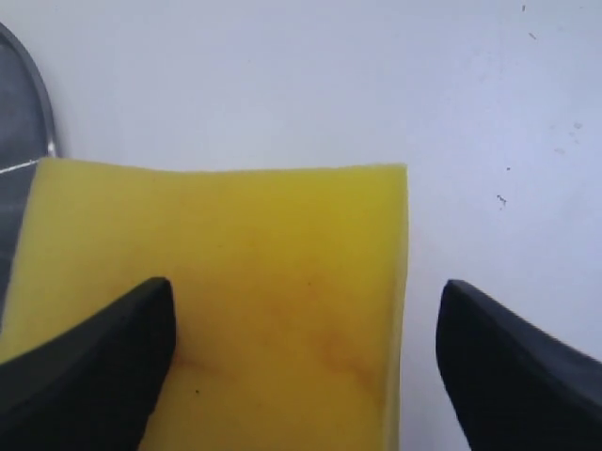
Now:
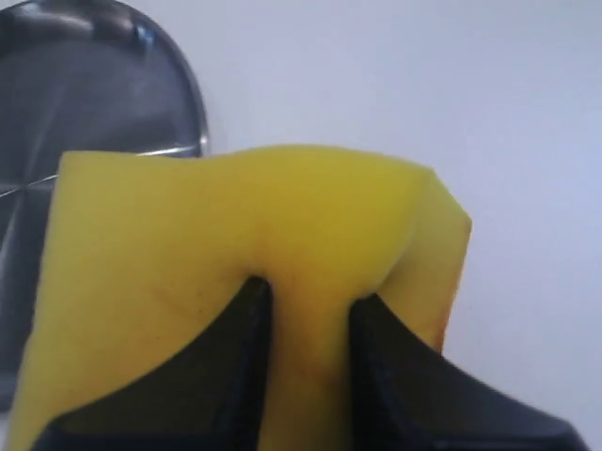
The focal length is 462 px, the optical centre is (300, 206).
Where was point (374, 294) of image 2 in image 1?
moved
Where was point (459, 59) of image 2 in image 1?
[332, 35]
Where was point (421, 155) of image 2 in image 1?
[297, 149]
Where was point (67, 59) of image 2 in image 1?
out of view
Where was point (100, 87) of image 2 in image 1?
out of view
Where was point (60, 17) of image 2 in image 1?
out of view
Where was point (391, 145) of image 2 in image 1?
[264, 140]
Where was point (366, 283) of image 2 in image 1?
moved
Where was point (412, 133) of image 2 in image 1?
[285, 125]
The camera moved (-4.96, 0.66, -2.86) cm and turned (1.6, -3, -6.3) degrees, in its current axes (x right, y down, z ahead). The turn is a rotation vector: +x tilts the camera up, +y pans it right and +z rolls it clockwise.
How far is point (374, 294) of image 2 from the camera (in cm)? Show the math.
In image 1: it moved, so can't triangulate
Depth by eye ~ 11.0 cm
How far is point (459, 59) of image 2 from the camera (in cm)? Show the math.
In image 1: (332, 35)
Lens distortion: small
With the camera's turn undone = (332, 35) rotated by (-1.6, 3, 6.3) degrees = (374, 54)
Parallax in x = 374 - 459 = -85 px
Pixels from centre = 374 - 300 = 74 px
Depth = (focal length * move right - pixels from centre * move ahead) / parallax = (462 * (-4.96) - 74 * (-2.86)) / (-85) = (-2291.52 - (-211.64)) / (-85) = -2079.88 / (-85) = 24.5 cm
